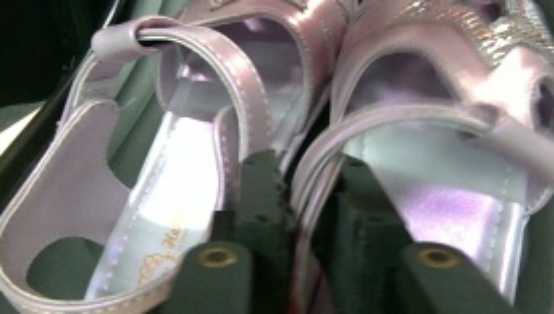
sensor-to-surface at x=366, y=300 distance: 8 centimeters.
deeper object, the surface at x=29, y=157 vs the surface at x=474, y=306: The surface at x=29, y=157.
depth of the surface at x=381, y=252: 8 centimeters.
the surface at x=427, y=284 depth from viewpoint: 7 centimeters.
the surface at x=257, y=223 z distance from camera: 8 centimeters.
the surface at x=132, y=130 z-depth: 20 centimeters.
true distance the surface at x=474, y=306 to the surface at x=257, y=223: 4 centimeters.
